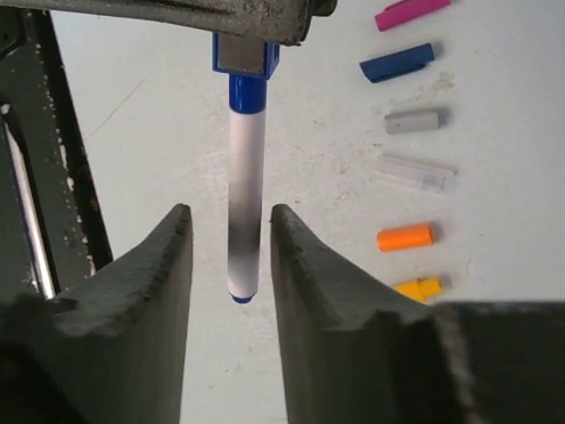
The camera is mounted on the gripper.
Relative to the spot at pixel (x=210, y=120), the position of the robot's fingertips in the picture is lower.
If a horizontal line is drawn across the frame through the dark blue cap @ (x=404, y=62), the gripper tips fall below it.
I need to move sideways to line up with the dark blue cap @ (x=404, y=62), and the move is 10.1cm right.
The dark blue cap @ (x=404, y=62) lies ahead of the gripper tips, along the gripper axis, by 14.3cm.
